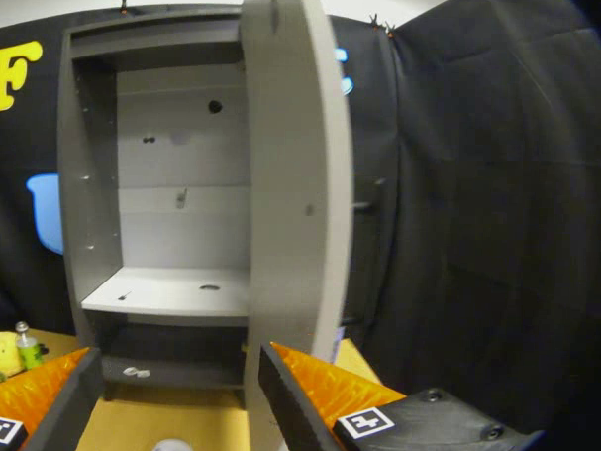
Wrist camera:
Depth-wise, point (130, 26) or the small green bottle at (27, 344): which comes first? point (130, 26)
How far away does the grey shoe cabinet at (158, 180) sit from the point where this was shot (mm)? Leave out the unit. 744
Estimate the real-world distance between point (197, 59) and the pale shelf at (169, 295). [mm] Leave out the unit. 601
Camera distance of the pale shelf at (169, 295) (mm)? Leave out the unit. 590
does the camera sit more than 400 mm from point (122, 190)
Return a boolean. True
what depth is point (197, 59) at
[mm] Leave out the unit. 625
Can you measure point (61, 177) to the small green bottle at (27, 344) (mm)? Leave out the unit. 490
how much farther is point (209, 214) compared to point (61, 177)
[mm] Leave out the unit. 364
